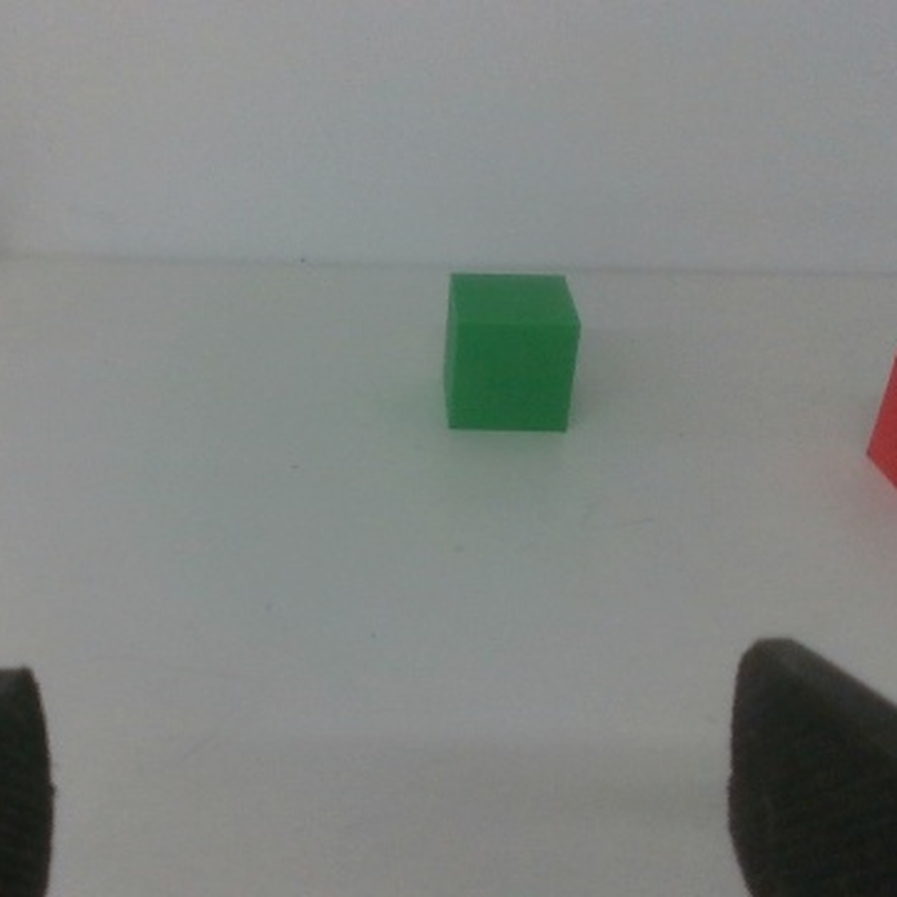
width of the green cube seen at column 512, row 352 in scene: 5.4 centimetres.
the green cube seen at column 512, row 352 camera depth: 47.4 centimetres.
